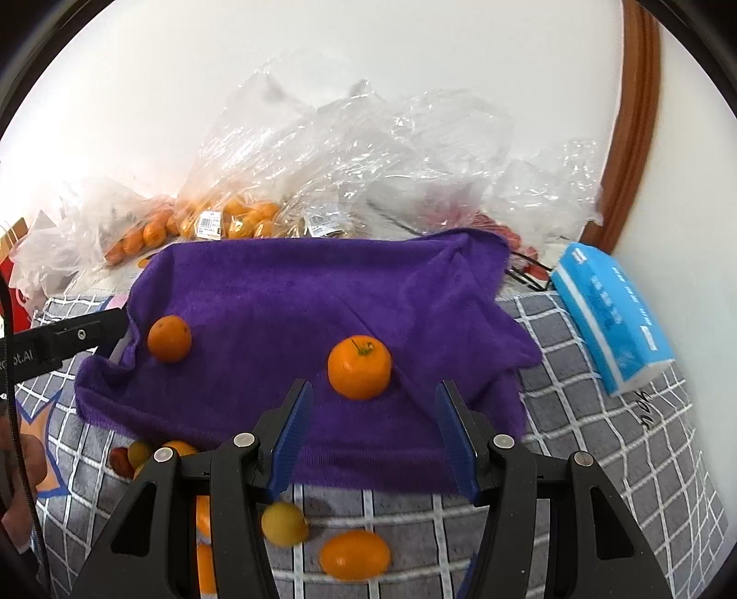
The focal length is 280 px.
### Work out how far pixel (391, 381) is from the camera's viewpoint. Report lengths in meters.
The depth of pixel (391, 381) is 0.197m.

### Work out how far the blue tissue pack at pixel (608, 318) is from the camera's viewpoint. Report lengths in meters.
The depth of the blue tissue pack at pixel (608, 318) is 0.190m.

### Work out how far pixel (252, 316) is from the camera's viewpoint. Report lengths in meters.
The depth of pixel (252, 316) is 0.237m.

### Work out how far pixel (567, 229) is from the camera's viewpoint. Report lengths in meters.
The depth of pixel (567, 229) is 0.355m.

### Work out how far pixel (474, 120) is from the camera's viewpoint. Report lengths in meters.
The depth of pixel (474, 120) is 0.168m.

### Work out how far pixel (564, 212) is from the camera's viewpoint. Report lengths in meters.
The depth of pixel (564, 212) is 0.313m.

